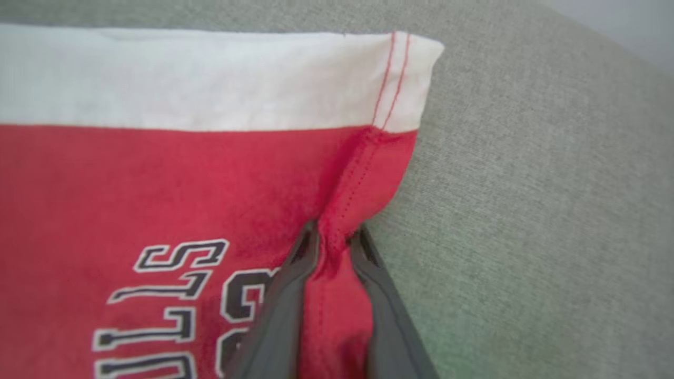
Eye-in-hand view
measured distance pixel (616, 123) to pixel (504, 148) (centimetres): 7.0
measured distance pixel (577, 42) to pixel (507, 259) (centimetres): 12.8
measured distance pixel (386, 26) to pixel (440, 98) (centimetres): 4.4
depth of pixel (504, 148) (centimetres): 11.3
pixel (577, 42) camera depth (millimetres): 133
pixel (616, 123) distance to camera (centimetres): 12.3
